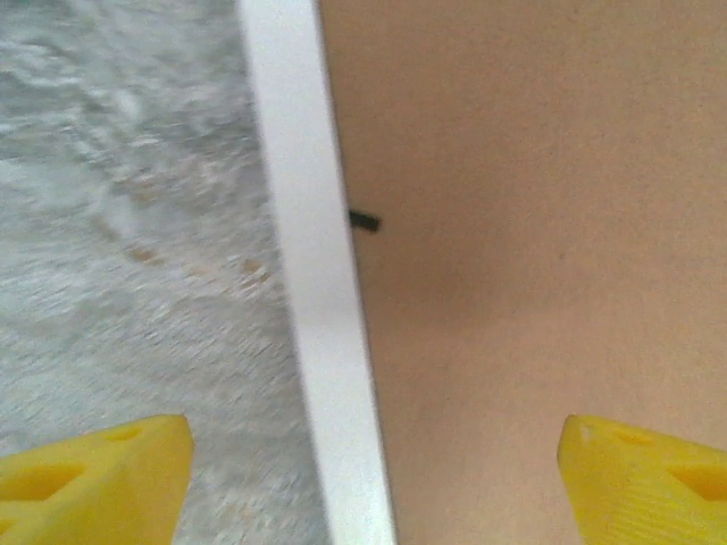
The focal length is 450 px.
Prompt: What's the depth to pixel (559, 91), in cm? Answer in JSON.
Response: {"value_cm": 13.2}

Prompt: depth from camera for pixel (512, 67)
Report lengths in cm. Answer in JSON.
Response: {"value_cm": 13.0}

Prompt: What distance separates pixel (200, 51) from the camera, in cm? Answer in JSON.
Response: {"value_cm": 13.0}

Prompt: the depth at pixel (454, 172), in cm? Answer in JSON.
Response: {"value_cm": 13.4}

Prompt: distance camera pixel (234, 352)
Report lengths in cm. Answer in JSON.
Response: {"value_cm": 14.3}

